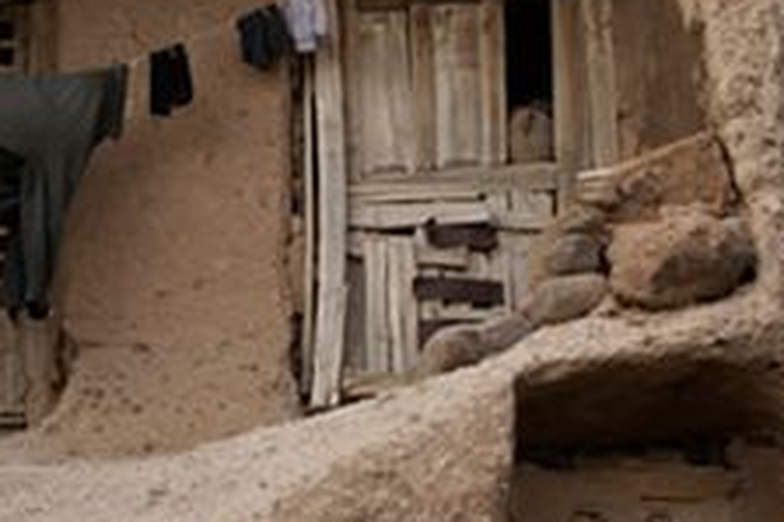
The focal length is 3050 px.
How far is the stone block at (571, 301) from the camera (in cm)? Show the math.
Edges: (523, 309), (608, 289)
Actual span ~ 30.7 cm
Span in pixels = sqrt((608 - 523)**2 + (309 - 289)**2) = 87 px
Depth = focal length * actual span / span in pixels = 3050 * 30.7 / 87 = 1076.3 cm
